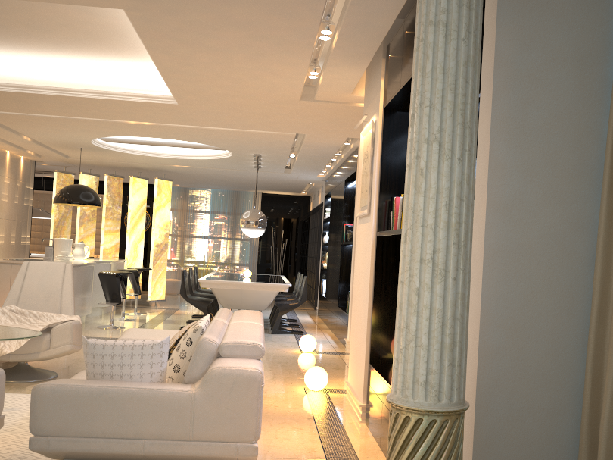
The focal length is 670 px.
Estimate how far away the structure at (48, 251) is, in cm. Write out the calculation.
Endpoints: (47, 238), (48, 261)
True size ~ 31.5 cm
Size in the image = sqrt((48 - 47)**2 + (261 - 238)**2) = 23 px
Distance from the camera = focal length * true size / size in the image = 670 * 31.5 / 23 = 917.6 cm
